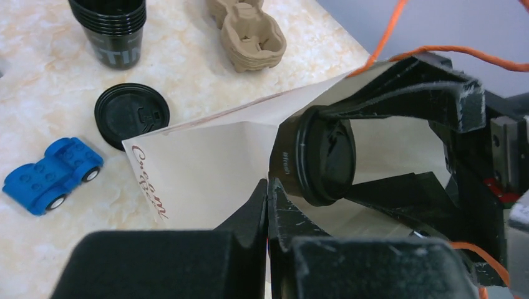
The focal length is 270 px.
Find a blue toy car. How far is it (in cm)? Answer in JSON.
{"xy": [39, 184], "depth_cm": 30.3}
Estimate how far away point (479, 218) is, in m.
0.156
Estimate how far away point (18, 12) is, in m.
0.411
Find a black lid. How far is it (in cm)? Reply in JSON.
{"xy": [131, 111], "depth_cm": 37.1}
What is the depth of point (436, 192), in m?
0.206
